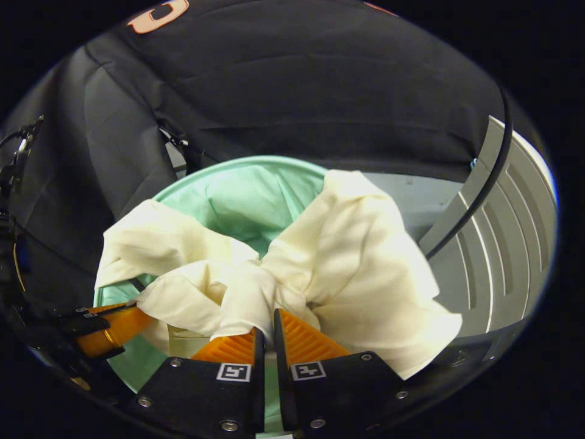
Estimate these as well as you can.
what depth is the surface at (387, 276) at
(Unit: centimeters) Estimated at 13.8 cm.
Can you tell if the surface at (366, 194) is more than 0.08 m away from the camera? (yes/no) yes
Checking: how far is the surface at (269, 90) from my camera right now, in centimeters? Somewhere near 64.3 cm.
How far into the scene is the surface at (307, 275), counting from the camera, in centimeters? Estimated at 20.1 cm.
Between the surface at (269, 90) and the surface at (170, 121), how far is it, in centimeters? It comes to 54.6 cm.
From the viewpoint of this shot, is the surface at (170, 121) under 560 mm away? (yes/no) no
